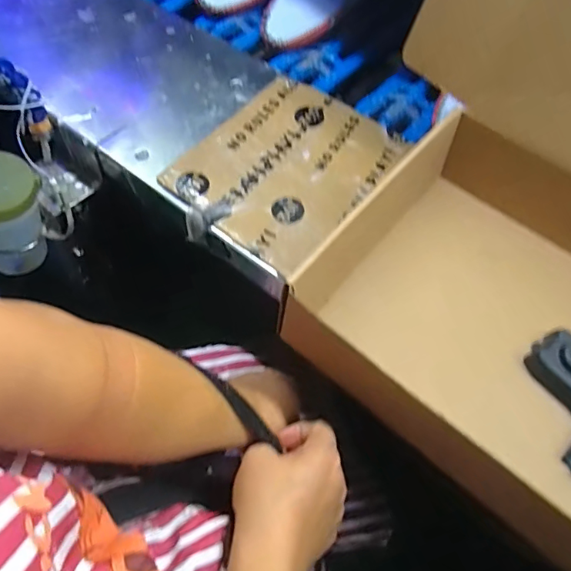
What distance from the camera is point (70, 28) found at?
617 millimetres

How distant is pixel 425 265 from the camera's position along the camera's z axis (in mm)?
507

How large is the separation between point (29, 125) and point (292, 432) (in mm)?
426

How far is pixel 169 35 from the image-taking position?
62.3cm

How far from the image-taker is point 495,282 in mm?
490

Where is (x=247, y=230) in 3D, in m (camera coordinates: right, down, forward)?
(-0.037, -0.054, 0.473)

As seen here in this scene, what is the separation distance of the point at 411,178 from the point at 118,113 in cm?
34.1

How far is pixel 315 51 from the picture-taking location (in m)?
0.678

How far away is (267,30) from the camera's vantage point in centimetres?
67.5

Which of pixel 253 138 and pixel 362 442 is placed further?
pixel 362 442

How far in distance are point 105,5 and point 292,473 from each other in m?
0.649

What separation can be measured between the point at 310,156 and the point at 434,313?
20.8 centimetres

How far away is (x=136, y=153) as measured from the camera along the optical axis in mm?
521

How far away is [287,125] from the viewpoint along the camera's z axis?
55.1cm

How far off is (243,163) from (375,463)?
37.6 centimetres

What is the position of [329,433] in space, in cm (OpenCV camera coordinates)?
(3.1, 10.6, 36.6)

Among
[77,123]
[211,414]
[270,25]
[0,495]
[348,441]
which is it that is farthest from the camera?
[270,25]

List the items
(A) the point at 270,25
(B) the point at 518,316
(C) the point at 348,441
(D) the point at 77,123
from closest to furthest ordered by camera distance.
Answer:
(B) the point at 518,316, (D) the point at 77,123, (C) the point at 348,441, (A) the point at 270,25

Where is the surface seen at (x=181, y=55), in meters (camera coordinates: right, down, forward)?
(-0.133, -0.296, 0.608)

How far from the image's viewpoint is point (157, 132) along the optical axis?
1.754 feet

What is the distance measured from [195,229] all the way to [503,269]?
304mm

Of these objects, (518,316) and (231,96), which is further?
(231,96)

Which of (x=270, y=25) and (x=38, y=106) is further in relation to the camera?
(x=270, y=25)
